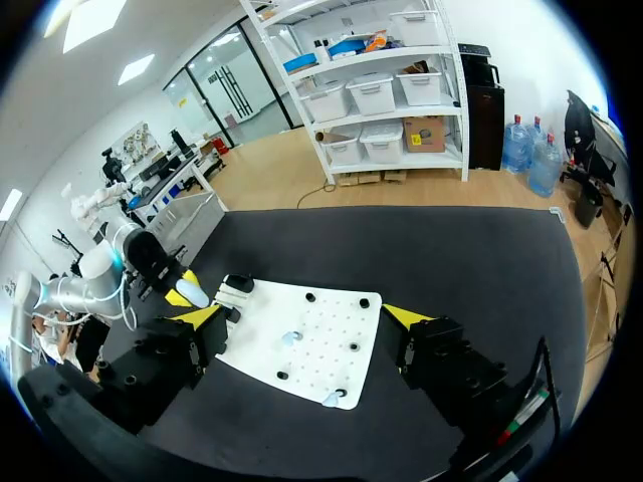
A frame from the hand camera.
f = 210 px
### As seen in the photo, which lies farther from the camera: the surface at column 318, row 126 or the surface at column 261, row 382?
The surface at column 318, row 126

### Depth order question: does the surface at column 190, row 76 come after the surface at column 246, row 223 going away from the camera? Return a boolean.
True

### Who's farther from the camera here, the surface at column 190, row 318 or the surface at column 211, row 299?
The surface at column 211, row 299

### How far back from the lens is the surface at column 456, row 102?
About 93 centimetres

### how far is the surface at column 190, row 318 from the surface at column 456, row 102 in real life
About 160 centimetres

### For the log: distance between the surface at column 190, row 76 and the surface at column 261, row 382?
About 485 centimetres

